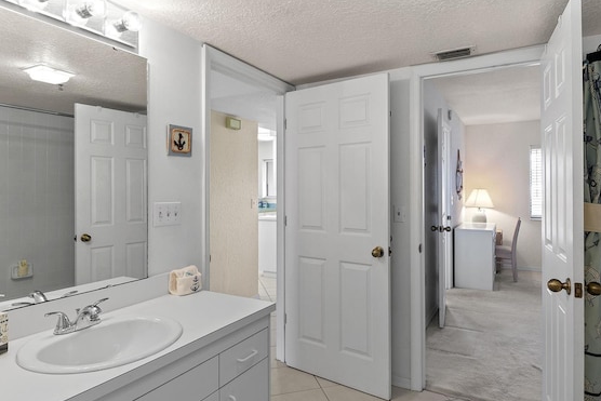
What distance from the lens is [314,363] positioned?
2742mm

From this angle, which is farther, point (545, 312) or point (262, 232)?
point (262, 232)

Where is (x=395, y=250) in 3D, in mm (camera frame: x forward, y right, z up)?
(2608, 650, -340)

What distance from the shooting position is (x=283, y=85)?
2.89 m

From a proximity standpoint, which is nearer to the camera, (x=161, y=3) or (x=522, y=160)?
(x=161, y=3)

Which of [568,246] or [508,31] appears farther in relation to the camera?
[508,31]

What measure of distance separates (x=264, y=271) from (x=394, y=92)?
4010 mm

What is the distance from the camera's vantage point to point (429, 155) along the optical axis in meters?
3.82

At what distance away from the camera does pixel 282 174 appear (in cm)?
289

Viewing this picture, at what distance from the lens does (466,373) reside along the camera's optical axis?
2736mm

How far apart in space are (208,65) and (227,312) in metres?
1.35

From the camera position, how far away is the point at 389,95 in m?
2.43

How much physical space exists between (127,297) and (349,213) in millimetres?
1415

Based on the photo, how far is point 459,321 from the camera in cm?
381

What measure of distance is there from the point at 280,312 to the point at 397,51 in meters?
2.04

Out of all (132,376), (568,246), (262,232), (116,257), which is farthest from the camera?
(262,232)

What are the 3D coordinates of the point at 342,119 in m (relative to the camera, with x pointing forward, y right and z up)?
(2.56, 0.28, 0.55)

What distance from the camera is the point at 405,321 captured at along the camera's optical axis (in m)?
2.59

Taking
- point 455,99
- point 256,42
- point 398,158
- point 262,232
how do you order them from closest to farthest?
point 256,42
point 398,158
point 455,99
point 262,232

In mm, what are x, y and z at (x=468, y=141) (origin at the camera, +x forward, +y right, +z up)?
(6264, 2803, 991)

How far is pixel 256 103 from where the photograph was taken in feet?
12.6

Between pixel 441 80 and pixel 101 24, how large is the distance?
2.91m

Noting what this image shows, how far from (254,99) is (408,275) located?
86.7 inches
